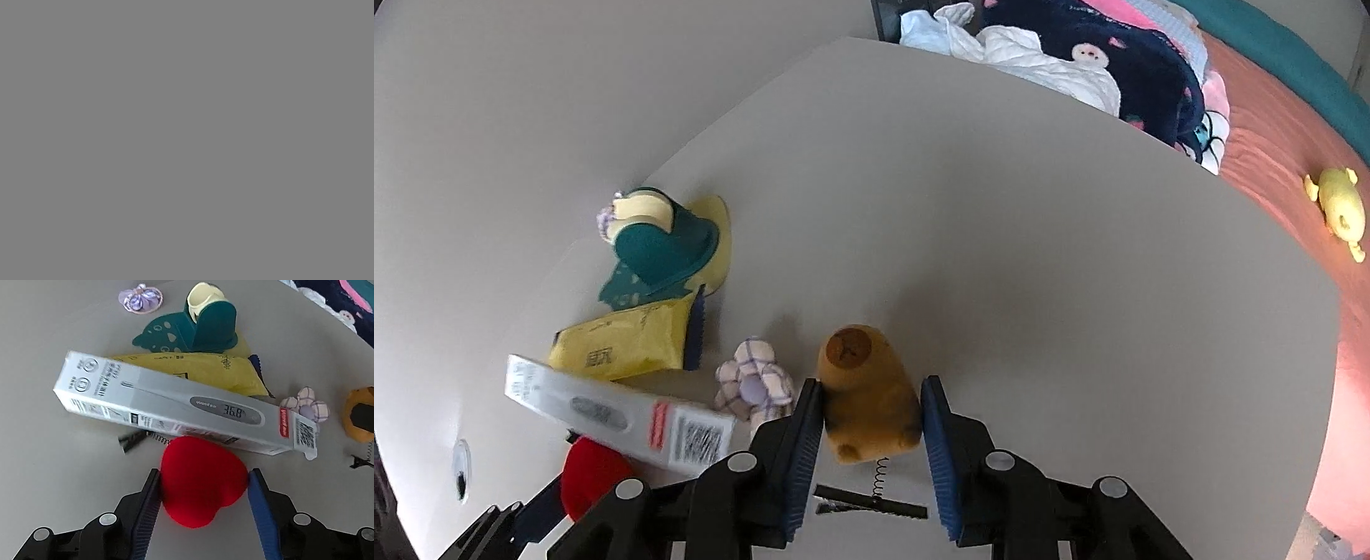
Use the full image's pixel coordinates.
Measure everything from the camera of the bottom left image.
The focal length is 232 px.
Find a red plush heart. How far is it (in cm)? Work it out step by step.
Pixel: (202, 481)
Endpoints: (184, 527), (215, 443)
Size in the image = sqrt((215 - 184)^2 + (527 - 443)^2) = 90 px
True size: about 4.6 cm
Depth = focal length * true size / size in the image = 232 * 4.6 / 90 = 11.9 cm
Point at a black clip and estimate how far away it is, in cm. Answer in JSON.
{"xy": [132, 442], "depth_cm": 13.9}
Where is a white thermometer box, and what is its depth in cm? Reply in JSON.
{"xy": [175, 407], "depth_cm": 12.0}
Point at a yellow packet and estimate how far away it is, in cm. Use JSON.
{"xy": [202, 369], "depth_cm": 15.7}
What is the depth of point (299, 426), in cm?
14.4
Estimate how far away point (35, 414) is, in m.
0.134
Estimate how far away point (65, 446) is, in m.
0.130
